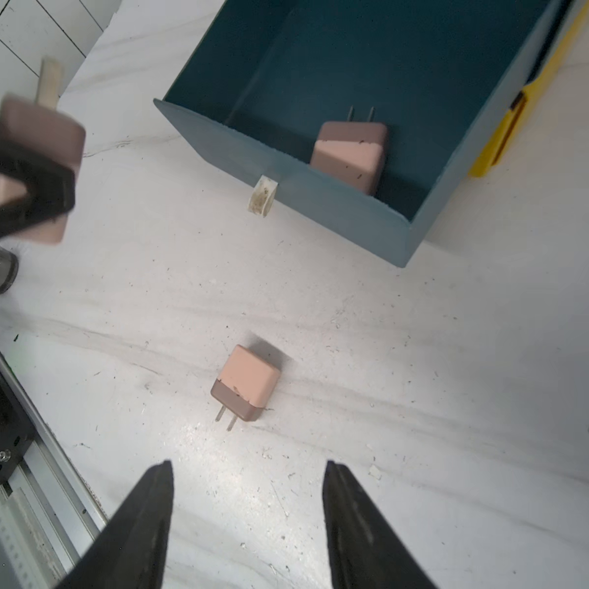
Question: Given the gripper's current pointing direction, how far ahead of the fingertips is the pinkish-tan plug at <245, 385> in meters? Reply in plain English.
Answer: Close to 0.144 m.

Question: Find the left/right offset of the pinkish-tan plug at <245, 385> relative to the tips of the gripper. [meters] Reply in plain English.
Answer: Should be 0.005 m to the left.

